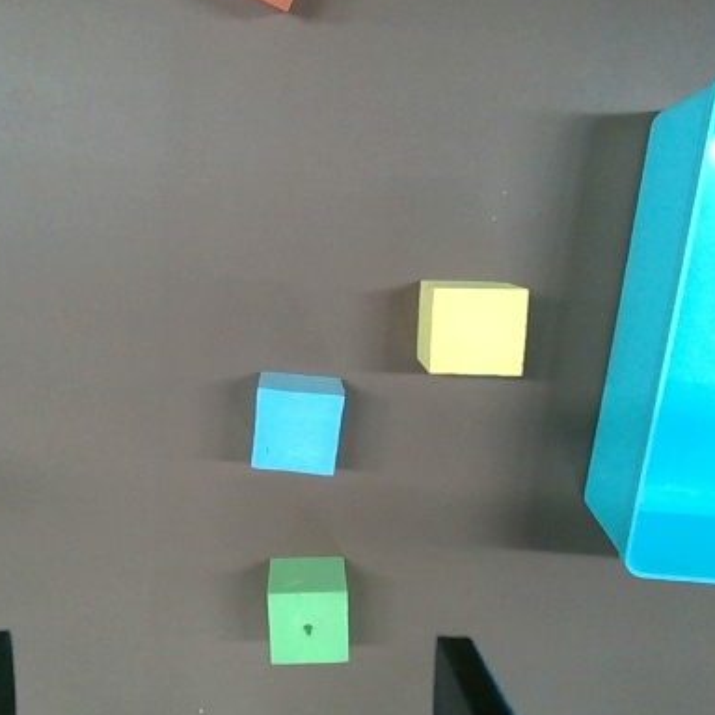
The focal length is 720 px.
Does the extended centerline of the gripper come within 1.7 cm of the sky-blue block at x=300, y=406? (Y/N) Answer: N
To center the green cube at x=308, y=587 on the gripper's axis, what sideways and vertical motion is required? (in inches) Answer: right by 1.4, down by 5.3
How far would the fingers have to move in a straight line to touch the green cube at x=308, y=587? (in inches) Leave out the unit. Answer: 15.5
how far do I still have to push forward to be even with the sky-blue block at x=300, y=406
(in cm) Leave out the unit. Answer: 34.7
